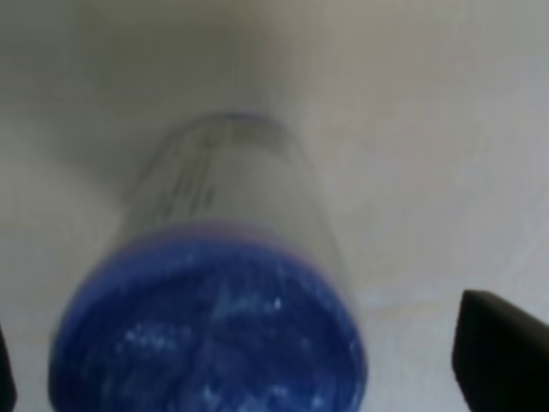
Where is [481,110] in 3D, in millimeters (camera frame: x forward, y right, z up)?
(206, 79, 41)

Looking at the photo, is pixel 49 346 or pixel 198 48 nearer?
pixel 198 48

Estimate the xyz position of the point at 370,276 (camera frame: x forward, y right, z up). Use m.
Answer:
(0.233, 0.040, -0.027)

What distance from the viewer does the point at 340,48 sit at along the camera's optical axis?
196 millimetres

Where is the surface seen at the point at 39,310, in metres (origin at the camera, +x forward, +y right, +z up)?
(0.236, -0.106, -0.041)

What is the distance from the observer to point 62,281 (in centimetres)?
23.0

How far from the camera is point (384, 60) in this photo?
0.198 meters

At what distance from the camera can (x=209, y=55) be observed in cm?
19.6

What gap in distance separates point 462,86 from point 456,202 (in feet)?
0.156

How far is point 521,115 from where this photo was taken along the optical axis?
207mm

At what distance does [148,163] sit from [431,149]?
0.371 feet

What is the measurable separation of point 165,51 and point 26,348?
0.492 feet

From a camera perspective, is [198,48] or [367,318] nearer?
[198,48]

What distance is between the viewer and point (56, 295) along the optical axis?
233mm

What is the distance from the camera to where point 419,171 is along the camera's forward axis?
215 millimetres

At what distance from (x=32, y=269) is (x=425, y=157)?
0.172 meters

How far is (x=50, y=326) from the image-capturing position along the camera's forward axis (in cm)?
23.9

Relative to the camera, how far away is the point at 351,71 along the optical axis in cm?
20.0

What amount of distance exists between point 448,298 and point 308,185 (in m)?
0.085

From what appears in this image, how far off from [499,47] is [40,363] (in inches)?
9.36
